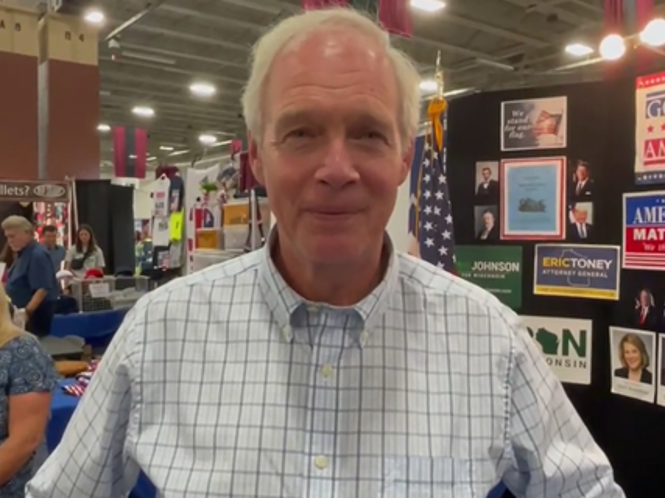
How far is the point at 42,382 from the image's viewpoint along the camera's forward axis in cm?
239

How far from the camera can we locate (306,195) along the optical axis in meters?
0.88

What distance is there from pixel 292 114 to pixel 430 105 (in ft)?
7.36

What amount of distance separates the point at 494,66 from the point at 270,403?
426 inches

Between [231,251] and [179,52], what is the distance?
22.6ft

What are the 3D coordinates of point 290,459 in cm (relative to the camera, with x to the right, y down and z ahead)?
(-6, 29, 90)

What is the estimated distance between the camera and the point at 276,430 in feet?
3.00

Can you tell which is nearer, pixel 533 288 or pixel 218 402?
pixel 218 402

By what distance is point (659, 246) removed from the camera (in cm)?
244

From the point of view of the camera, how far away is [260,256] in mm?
1055

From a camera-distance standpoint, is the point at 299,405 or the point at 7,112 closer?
the point at 299,405

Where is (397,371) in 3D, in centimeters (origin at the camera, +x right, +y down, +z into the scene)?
(9, 18, 95)

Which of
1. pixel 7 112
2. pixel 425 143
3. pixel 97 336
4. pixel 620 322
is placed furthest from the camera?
pixel 7 112

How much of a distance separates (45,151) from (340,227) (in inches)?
281

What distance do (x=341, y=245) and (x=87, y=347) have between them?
4301 mm

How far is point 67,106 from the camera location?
7.27m

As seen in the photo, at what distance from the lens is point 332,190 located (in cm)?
87

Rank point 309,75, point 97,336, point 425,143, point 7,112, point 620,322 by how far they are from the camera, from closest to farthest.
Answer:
point 309,75 → point 620,322 → point 425,143 → point 97,336 → point 7,112

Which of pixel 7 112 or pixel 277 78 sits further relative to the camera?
pixel 7 112

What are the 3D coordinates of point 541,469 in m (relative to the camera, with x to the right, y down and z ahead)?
(0.30, 0.32, 0.94)

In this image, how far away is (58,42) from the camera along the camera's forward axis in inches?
281

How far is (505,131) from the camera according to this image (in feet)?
9.51

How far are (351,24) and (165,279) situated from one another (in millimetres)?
6962
